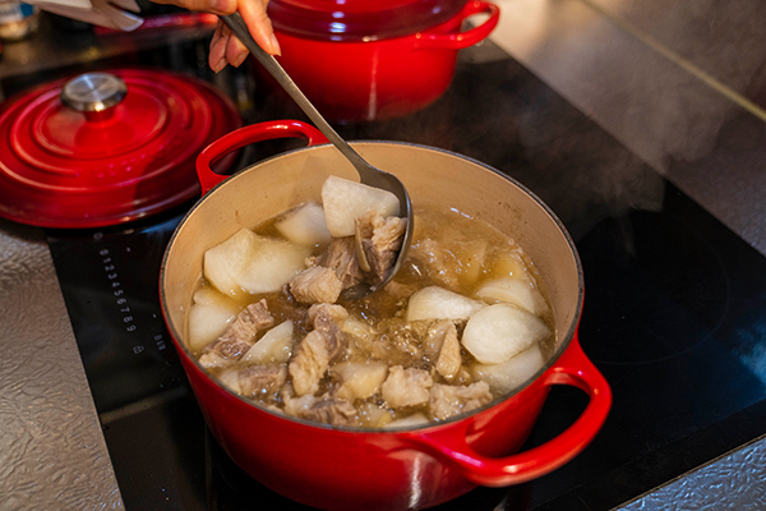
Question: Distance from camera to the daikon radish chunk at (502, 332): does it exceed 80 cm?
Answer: No.

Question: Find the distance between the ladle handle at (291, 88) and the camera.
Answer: It's about 51.5 cm away.

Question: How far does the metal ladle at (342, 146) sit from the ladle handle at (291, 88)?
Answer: Roughly 4.4 cm.

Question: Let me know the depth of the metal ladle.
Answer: Close to 52.8 cm.

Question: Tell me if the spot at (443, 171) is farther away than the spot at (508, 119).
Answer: No.

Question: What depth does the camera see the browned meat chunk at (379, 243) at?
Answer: Roughly 51.1 cm.

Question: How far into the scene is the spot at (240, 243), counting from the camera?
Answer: 53.8 cm, roughly.

